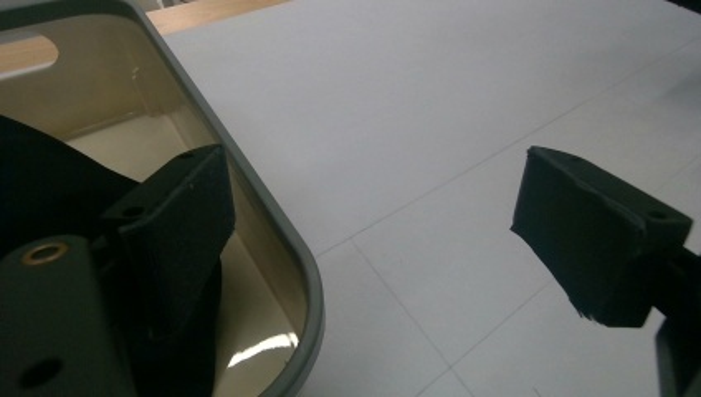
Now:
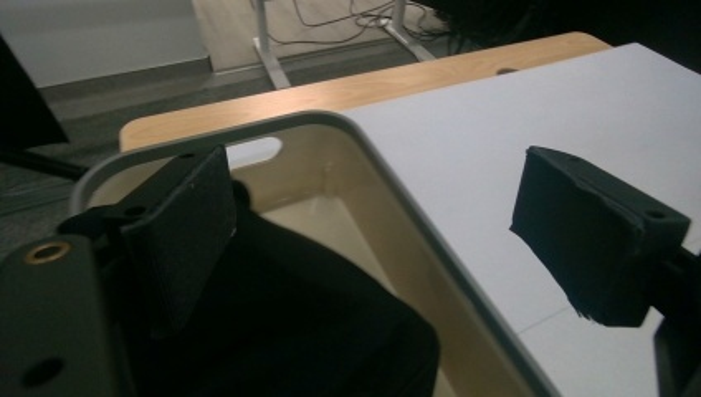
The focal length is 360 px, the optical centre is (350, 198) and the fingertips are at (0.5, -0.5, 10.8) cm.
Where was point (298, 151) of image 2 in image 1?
[90, 54]
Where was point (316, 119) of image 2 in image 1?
[96, 7]
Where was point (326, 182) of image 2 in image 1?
[141, 96]
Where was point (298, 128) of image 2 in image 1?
[69, 19]
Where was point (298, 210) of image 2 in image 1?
[115, 136]
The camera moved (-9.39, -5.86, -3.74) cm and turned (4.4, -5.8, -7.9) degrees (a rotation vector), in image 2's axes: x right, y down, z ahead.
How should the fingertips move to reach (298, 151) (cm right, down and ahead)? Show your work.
Same point in image 1: (90, 54)
Lens distortion: small
Corrected for the turn = (90, 54) rotated by (-4.4, 5.8, 7.9) degrees = (166, 64)
Shift in x = 166 - 298 = -132 px
Pixels from centre = 166 - 350 = -184 px
Depth = (focal length * move right - pixels from centre * move ahead) / shift = (360 * (-9.39) - (-184) * (-3.74)) / (-132) = (-3380.4 - 688.16) / (-132) = -4068.56 / (-132) = 30.8 cm
Right of the camera = (x - centre x) * depth / focal length = (298 - 350) * 30.8 / 360 = -4.4 cm
Down from the camera = (y - centre y) * depth / focal length = (151 - 198) * 30.8 / 360 = -4.0 cm
From the fingertips = (right, down, depth) - fingertips = (-4.4, -4.0, 30.8) - (0.5, -0.5, 10.8) = (-4.9, -3.5, 20.0) cm
Would closing now pinch that exact spot? no
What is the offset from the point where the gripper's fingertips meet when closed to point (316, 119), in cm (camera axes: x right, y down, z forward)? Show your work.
Same point in image 1: (96, 7)
Lens distortion: small
Corrected for the turn = (96, 7) rotated by (-4.4, 5.8, 7.9) degrees = (179, 24)
Shift in x = 179 - 316 = -137 px
Pixels from centre = 179 - 350 = -171 px
Depth = (focal length * move right - pixels from centre * move ahead) / shift = (360 * (-9.39) - (-171) * (-3.74)) / (-137) = (-3380.4 - 639.54) / (-137) = -4019.94 / (-137) = 29.3 cm
Right of the camera = (x - centre x) * depth / focal length = (316 - 350) * 29.3 / 360 = -2.8 cm
Down from the camera = (y - centre y) * depth / focal length = (119 - 198) * 29.3 / 360 = -6.4 cm
From the fingertips = (right, down, depth) - fingertips = (-2.8, -6.4, 29.3) - (0.5, -0.5, 10.8) = (-3.3, -5.9, 18.5) cm
Would closing now pinch that exact spot? no
